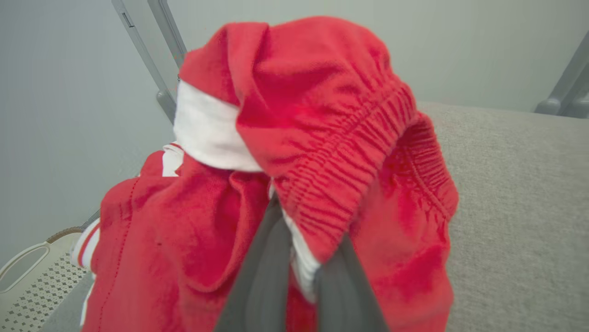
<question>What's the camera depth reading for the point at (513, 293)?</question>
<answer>About 4.7 inches.</answer>
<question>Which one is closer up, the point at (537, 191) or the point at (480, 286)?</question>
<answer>That would be the point at (480, 286).</answer>
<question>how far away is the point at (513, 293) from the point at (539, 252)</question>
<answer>About 1.5 inches.</answer>
